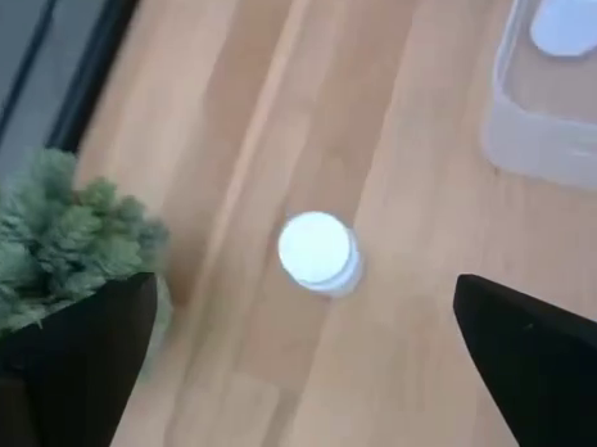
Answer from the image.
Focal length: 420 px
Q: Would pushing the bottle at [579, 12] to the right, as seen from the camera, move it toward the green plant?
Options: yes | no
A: no
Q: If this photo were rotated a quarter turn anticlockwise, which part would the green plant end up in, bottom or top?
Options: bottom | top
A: bottom
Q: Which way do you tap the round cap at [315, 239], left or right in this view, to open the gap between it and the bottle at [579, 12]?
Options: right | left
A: left
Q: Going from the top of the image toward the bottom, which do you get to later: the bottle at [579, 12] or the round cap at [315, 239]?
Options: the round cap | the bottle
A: the round cap
